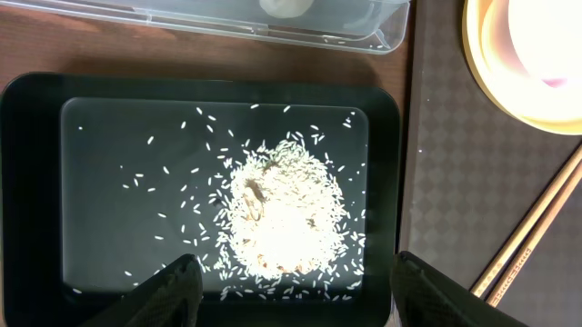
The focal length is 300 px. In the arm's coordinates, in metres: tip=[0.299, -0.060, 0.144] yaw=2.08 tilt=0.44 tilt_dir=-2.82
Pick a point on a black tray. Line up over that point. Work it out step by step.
Black tray: pixel (41, 302)
Spot straight below the gripper: (276, 200)
Error right in the picture ~ -0.176 m
Error up in the picture ~ -0.076 m
Picture right, in the arm's axes = (cos(yaw), sin(yaw)) = (cos(2.08), sin(2.08)) = (-0.487, 0.873)
Picture up, in the arm's axes = (-sin(yaw), cos(yaw)) = (-0.873, -0.487)
Move = error right * picture right + error up * picture up = -0.176 * (-0.487, 0.873) + (-0.076) * (-0.873, -0.487) = (0.152, -0.117) m
New position = tip + move = (0.299, -0.060) + (0.152, -0.117) = (0.451, -0.177) m
Distance to move = sqrt(0.152**2 + (-0.117)**2) = 0.192 m
Lined up before the move (within 0.02 m)? 0.192 >= 0.02, so no
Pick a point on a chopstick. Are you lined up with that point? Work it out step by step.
Chopstick: pixel (510, 246)
Spot straight below the gripper: (276, 200)
Error right in the picture ~ 0.206 m
Error up in the picture ~ -0.041 m
Picture right, in the arm's axes = (cos(yaw), sin(yaw)) = (cos(2.08), sin(2.08)) = (-0.487, 0.873)
Picture up, in the arm's axes = (-sin(yaw), cos(yaw)) = (-0.873, -0.487)
Move = error right * picture right + error up * picture up = 0.206 * (-0.487, 0.873) + (-0.041) * (-0.873, -0.487) = (-0.065, 0.200) m
New position = tip + move = (0.299, -0.060) + (-0.065, 0.200) = (0.234, 0.140) m
Distance to move = sqrt((-0.065)**2 + 0.200**2) = 0.210 m
Lined up (within 0.02 m)? 0.210 >= 0.02, so no
